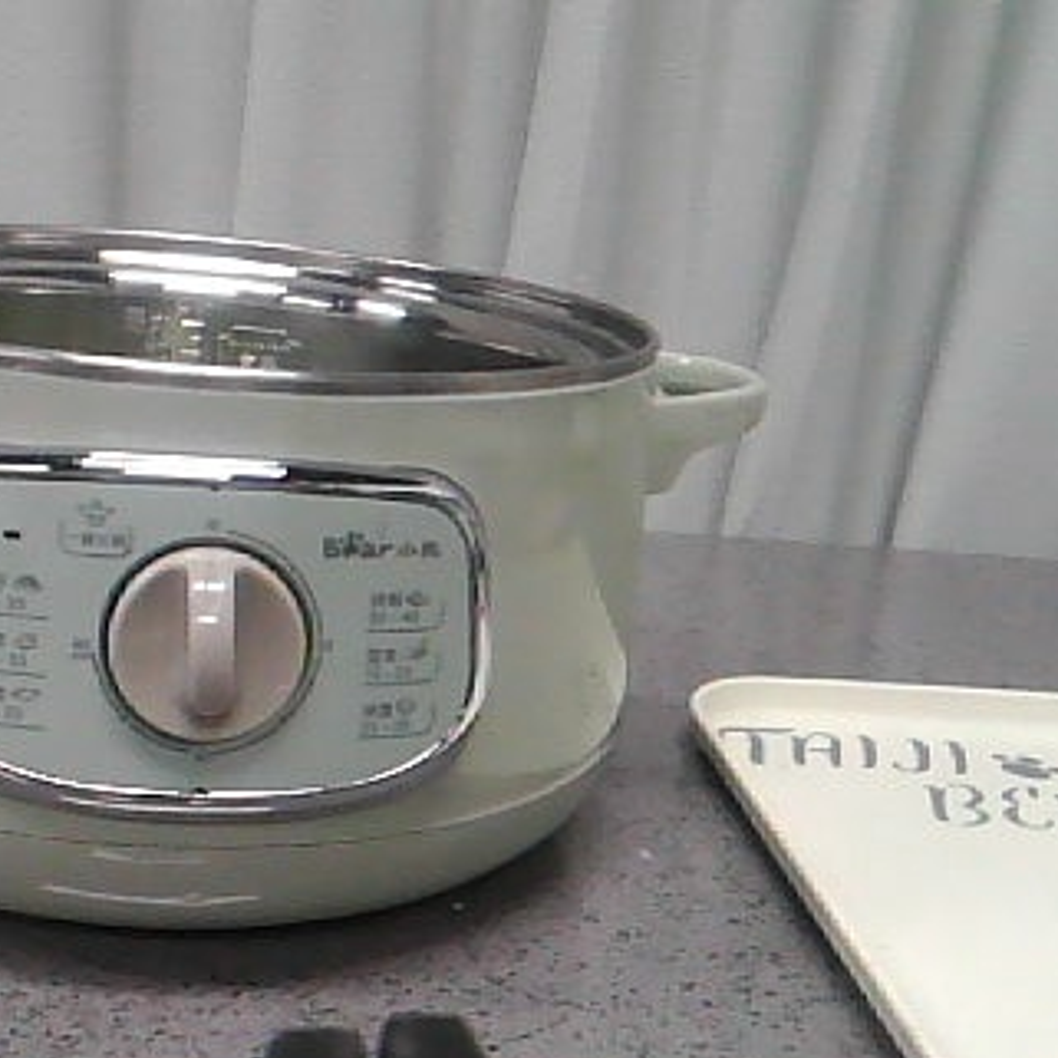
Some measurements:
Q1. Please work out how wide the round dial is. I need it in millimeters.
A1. 39

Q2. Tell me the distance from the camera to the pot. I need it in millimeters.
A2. 307

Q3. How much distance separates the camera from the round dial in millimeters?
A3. 304

